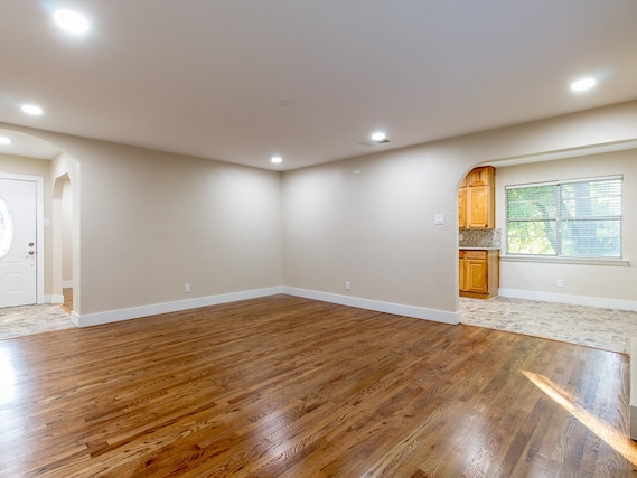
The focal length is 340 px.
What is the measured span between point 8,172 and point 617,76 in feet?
26.4

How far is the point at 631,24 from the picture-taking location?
2.09 m

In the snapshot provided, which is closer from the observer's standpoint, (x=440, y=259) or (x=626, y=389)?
(x=626, y=389)

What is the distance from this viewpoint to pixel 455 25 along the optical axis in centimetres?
211

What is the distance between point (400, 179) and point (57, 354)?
467 cm

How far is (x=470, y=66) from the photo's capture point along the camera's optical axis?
2622 mm

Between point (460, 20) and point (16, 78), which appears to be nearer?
point (460, 20)

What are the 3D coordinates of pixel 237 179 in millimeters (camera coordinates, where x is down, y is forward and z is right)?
(-1077, 6195, -1466)

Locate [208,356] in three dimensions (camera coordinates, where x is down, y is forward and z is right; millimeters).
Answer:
(1159, 3361, -1083)

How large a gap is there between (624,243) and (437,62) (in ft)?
16.5

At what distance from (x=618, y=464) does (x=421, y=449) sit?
100 cm

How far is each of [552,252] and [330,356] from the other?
4998 millimetres

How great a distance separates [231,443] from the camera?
6.41ft

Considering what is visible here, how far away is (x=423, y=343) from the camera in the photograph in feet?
12.3

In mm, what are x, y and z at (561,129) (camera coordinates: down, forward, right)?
(-1169, 3655, 2587)

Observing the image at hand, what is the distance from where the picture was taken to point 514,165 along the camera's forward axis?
643cm

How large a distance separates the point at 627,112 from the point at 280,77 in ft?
10.8

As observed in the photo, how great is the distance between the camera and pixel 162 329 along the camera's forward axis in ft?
14.1

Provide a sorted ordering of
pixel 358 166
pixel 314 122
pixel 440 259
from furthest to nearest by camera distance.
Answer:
pixel 358 166 > pixel 440 259 > pixel 314 122

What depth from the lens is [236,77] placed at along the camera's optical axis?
2795 millimetres

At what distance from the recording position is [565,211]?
5.97 metres

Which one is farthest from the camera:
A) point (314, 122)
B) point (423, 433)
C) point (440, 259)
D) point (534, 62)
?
point (440, 259)

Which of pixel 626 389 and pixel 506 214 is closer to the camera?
pixel 626 389
